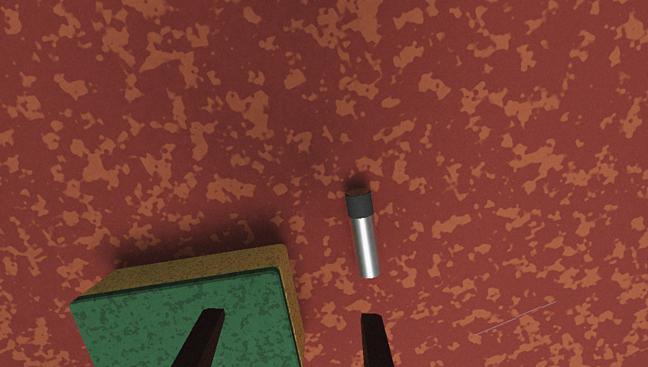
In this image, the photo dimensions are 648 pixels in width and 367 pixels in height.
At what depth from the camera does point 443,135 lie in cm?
15.5

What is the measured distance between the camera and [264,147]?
0.156 m

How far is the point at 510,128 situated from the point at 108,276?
24.4 centimetres

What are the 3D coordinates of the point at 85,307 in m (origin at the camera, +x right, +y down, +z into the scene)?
(-0.121, 0.063, 0.142)

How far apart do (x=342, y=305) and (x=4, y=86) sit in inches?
8.88

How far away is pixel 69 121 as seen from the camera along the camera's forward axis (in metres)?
0.153

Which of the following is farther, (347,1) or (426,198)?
(426,198)

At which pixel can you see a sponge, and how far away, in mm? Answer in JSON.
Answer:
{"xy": [174, 298], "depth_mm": 140}

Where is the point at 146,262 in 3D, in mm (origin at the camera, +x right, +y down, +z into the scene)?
(-109, 49, 172)

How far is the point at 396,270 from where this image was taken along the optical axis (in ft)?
0.571

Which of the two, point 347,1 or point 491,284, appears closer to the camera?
point 347,1

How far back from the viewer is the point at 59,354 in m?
0.188

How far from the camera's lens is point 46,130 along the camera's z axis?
0.505ft

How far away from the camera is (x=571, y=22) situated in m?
0.142

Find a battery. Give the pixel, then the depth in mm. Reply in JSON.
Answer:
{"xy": [364, 232], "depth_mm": 153}

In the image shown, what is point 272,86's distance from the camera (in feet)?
0.489

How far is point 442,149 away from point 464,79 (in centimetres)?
3.8

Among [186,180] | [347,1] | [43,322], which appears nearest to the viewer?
[347,1]

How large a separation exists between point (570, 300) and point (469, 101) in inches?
5.77
